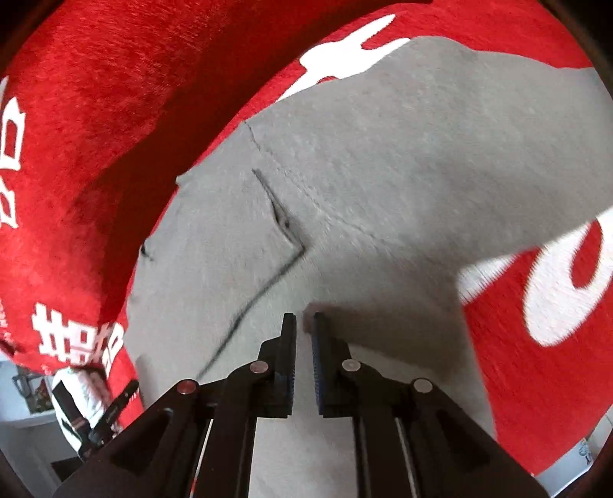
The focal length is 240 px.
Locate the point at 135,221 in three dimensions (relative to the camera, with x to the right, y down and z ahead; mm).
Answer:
(-235, -51, 267)

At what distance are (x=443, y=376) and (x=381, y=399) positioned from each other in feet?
0.192

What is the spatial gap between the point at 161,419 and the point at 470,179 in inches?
6.46

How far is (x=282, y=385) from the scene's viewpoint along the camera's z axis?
77 mm

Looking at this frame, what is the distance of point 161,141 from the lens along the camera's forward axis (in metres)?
0.197

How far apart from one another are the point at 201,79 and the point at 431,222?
22.7 cm

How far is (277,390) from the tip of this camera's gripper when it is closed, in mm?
57

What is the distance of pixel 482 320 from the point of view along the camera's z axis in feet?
0.289

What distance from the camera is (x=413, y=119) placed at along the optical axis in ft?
0.354

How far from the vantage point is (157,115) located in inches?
6.63

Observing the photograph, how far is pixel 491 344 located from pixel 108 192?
1.207ft

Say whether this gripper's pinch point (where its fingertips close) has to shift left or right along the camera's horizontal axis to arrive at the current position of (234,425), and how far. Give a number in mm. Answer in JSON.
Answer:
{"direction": "left", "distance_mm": 21}

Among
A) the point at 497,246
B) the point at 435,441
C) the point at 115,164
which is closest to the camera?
the point at 435,441

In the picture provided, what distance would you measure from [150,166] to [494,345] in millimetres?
333

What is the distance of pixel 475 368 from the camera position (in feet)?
0.284

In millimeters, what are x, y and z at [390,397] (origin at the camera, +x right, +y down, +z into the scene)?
(29, 47, 67)

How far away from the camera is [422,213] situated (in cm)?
10.6

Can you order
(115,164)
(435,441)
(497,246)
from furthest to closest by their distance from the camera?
(115,164) → (497,246) → (435,441)

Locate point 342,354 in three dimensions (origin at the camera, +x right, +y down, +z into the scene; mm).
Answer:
(16, 40, 93)

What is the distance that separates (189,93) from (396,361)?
27.1cm

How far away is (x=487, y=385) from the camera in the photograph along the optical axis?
0.267ft

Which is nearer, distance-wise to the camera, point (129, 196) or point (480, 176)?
point (480, 176)

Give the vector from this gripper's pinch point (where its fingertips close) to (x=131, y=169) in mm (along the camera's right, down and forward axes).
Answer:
(-195, -136, 73)

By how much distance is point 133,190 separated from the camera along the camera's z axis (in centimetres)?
22.6

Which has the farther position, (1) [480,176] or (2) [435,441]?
(1) [480,176]

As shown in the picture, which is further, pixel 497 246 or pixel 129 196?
pixel 129 196

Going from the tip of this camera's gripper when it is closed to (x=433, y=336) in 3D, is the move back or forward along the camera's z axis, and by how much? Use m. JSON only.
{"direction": "back", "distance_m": 0.029}
